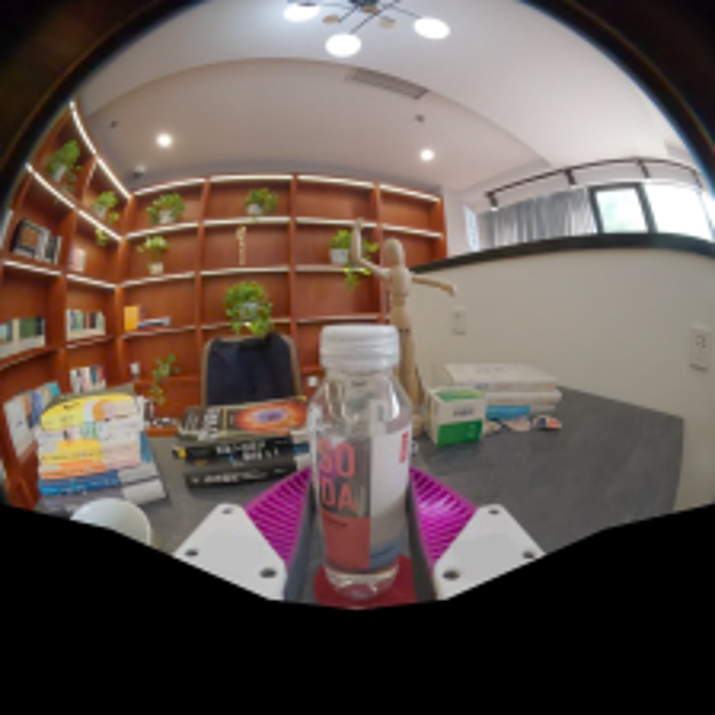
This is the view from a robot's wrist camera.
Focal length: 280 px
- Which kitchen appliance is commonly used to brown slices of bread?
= A toaster
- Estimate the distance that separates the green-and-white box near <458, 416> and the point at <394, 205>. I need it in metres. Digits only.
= 2.76
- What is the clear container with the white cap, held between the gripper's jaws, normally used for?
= Holding a drink
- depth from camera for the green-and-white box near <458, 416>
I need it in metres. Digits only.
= 0.41
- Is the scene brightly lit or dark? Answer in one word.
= Bright
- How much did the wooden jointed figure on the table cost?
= Can't tell from the photo
